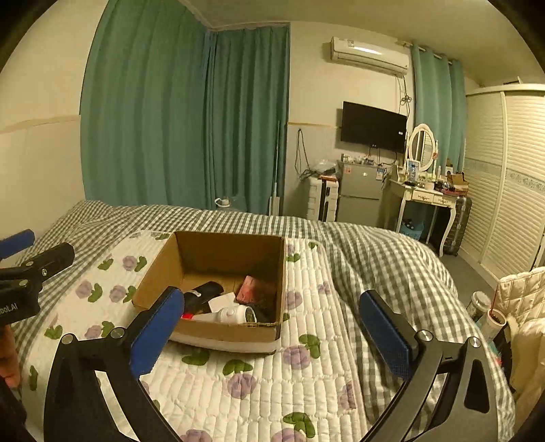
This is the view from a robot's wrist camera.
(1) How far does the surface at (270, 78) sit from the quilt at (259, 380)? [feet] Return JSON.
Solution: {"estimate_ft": 8.0}
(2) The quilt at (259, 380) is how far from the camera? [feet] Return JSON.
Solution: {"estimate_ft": 0.8}
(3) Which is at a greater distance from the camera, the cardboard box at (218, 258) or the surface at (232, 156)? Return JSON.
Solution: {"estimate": "surface at (232, 156)"}
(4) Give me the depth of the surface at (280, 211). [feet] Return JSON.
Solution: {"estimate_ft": 7.7}
